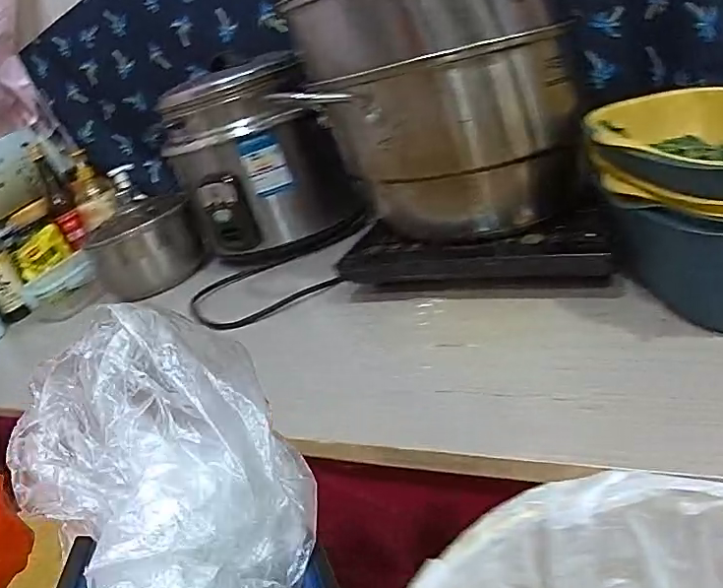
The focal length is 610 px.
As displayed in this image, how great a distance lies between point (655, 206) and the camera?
405 mm

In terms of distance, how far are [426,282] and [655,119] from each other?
11.40 inches

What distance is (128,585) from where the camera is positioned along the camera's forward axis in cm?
8.3

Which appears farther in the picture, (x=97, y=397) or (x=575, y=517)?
(x=575, y=517)

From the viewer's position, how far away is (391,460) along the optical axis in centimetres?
40.8

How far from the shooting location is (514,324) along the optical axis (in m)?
0.51

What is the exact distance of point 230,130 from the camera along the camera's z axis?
0.74m

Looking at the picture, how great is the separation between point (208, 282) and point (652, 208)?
609mm

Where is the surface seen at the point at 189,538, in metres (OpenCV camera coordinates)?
(-0.027, 0.039, 0.090)

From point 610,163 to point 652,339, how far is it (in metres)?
0.14

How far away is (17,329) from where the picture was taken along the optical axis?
0.97 m

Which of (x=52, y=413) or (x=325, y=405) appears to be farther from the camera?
(x=325, y=405)

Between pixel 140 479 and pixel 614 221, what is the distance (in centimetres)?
49.5

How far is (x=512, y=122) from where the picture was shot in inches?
19.86

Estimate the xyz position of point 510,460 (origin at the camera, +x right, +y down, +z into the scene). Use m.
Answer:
(0.096, 0.098, 0.365)

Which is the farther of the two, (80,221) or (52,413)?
(80,221)

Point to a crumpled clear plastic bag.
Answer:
(175,531)

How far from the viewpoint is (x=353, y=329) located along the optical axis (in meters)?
0.58
